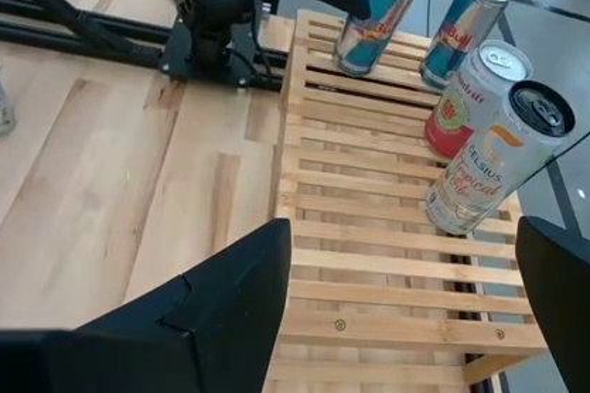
How big is the gap between the gripper tips and the slats located at x=384, y=265, in m?
0.301 m
